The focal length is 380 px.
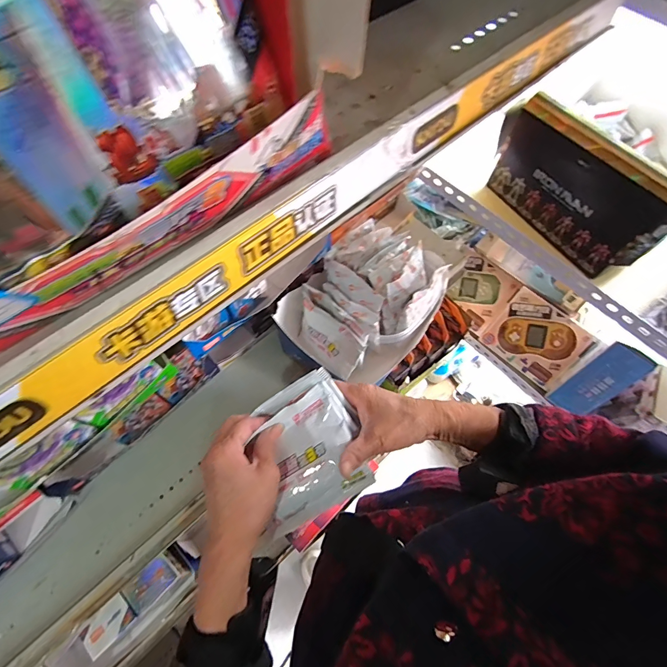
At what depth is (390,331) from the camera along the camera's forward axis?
532 millimetres

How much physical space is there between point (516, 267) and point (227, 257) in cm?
75.3

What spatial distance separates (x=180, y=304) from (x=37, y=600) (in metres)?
0.50

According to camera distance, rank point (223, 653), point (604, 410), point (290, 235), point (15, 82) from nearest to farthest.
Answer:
1. point (15, 82)
2. point (290, 235)
3. point (223, 653)
4. point (604, 410)

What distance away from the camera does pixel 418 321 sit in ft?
1.67

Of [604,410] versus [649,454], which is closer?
[649,454]

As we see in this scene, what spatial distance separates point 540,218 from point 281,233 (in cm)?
54.1

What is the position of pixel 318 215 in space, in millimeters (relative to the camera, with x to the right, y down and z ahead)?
(-9, -67, 212)

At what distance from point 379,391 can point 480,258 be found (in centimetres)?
60.0

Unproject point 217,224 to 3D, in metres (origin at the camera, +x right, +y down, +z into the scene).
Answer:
(-0.057, -0.054, 0.187)

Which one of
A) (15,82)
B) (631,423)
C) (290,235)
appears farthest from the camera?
(631,423)

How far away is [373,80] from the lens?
0.25 m

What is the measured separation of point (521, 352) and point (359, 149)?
725 mm

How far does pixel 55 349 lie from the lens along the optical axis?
0.15 metres

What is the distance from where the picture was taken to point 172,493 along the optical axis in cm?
48.5

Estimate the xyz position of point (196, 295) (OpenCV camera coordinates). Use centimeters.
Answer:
(-6.7, -1.9, 18.4)

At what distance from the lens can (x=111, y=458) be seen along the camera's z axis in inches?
18.84

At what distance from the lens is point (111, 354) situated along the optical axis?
6.67 inches

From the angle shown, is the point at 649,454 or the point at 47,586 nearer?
the point at 649,454

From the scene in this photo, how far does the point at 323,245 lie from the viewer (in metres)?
0.50

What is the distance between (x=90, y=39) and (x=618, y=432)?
0.44 metres

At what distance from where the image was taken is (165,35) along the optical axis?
139mm
